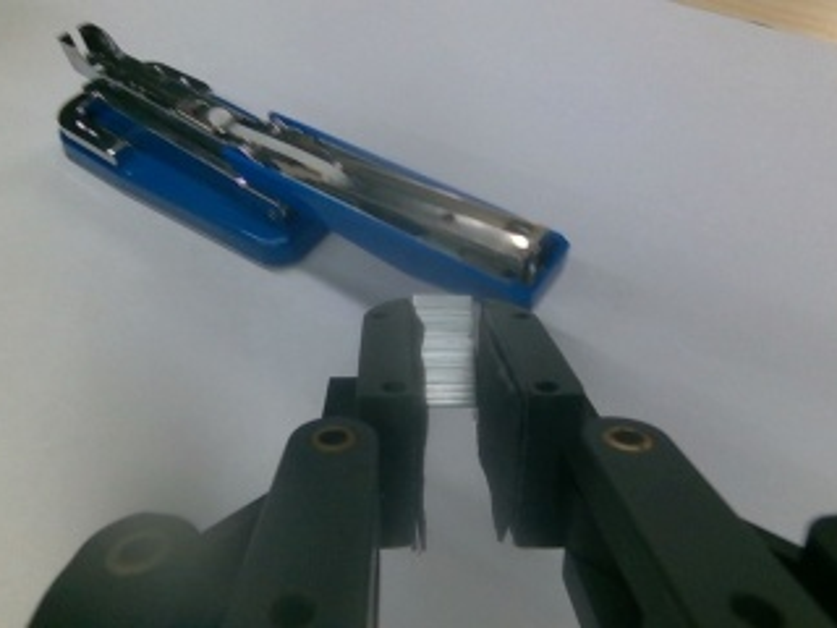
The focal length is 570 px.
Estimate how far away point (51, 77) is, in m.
0.278
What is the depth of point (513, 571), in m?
0.136
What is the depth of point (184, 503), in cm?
15.1
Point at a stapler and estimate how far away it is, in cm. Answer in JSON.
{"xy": [312, 197], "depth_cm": 17.5}
